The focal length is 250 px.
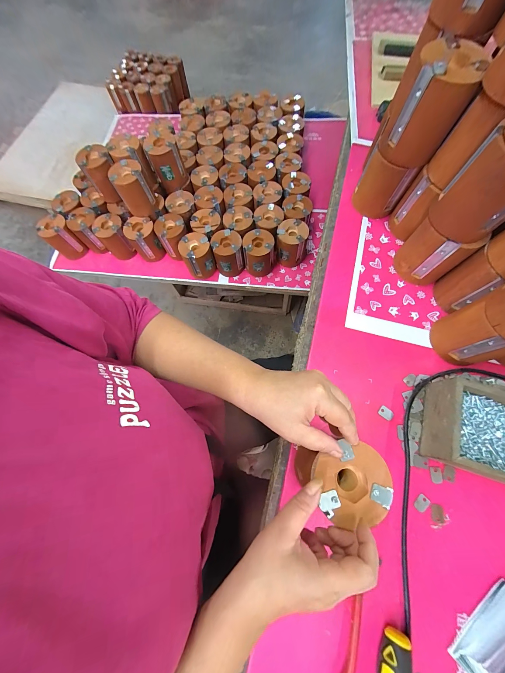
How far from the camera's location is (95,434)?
165mm

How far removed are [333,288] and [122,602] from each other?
16.64 inches

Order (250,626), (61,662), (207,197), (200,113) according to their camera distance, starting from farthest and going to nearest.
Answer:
(200,113)
(207,197)
(250,626)
(61,662)

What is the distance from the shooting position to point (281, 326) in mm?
1146

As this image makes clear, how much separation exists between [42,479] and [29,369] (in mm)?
63

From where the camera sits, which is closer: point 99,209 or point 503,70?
point 503,70

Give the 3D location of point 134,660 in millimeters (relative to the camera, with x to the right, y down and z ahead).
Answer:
(-67, 185, 142)

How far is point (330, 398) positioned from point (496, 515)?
30.8 centimetres

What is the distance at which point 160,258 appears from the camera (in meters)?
0.737

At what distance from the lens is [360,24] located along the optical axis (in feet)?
2.271

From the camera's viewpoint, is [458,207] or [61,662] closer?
[61,662]

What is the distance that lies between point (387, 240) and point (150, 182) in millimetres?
651

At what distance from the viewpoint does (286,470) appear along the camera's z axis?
13.33 inches

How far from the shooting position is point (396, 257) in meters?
0.433

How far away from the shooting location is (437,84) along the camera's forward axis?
29.1 cm

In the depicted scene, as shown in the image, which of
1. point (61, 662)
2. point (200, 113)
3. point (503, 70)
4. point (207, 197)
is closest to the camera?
point (61, 662)

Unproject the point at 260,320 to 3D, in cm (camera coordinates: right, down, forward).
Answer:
(3.5, -7.6, 116.0)

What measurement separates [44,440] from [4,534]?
0.042m

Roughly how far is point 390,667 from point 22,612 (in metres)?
0.352

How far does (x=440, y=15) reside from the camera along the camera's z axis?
303 mm

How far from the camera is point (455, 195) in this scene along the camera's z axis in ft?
0.996

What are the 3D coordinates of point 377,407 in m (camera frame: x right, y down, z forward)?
(0.180, 0.102, 0.361)

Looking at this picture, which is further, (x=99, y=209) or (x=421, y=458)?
(x=99, y=209)
